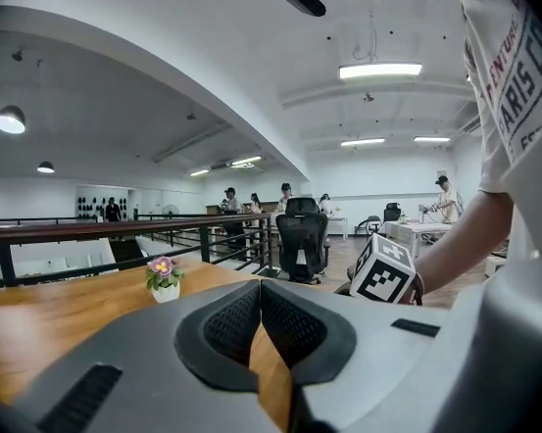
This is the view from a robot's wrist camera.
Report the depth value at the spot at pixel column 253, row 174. 5.51 metres.
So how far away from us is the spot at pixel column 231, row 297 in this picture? 0.08 metres.
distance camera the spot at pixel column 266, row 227 2.33 metres.
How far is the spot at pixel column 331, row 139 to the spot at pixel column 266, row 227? 3.92 metres.
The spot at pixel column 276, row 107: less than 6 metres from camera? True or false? True.
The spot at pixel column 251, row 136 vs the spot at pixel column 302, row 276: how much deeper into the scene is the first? 0.40 metres.
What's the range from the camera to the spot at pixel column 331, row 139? 4.32 metres.
